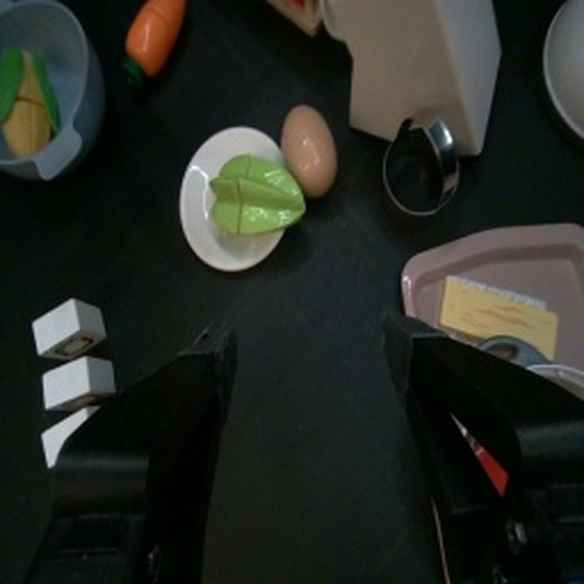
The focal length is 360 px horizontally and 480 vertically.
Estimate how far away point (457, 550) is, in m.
0.099
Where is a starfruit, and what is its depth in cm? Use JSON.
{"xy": [254, 195], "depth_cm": 26.4}
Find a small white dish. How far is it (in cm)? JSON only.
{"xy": [217, 247], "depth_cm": 29.6}
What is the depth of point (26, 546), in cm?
28.2
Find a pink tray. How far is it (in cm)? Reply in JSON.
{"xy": [541, 263], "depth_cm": 27.3}
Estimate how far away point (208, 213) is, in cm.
30.0
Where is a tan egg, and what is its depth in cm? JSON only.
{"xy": [309, 151], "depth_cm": 26.7}
